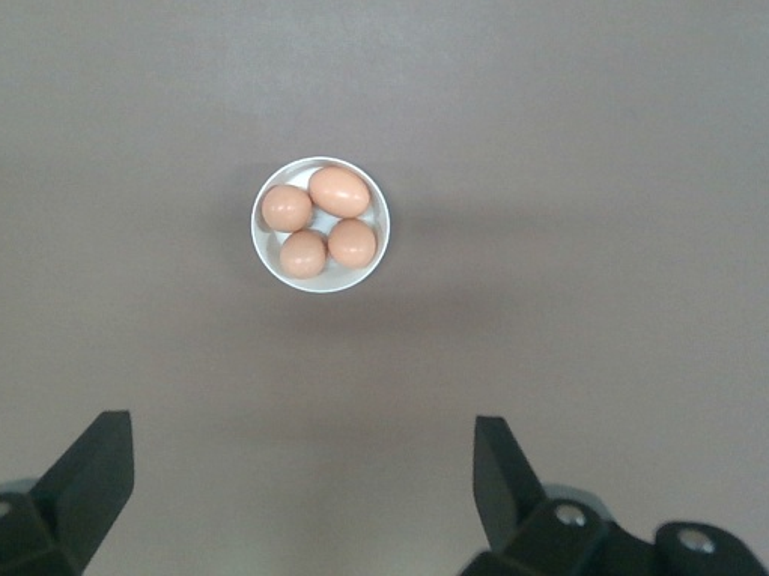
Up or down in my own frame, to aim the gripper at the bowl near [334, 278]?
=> Down.
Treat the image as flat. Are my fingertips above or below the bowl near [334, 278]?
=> Below.
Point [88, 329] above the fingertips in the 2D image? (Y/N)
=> Y.
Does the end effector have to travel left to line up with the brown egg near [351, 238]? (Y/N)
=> N.
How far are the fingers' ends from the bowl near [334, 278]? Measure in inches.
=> Approx. 13.9 in.
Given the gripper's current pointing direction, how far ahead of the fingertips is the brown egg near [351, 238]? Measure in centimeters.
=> Approx. 34.3 cm.
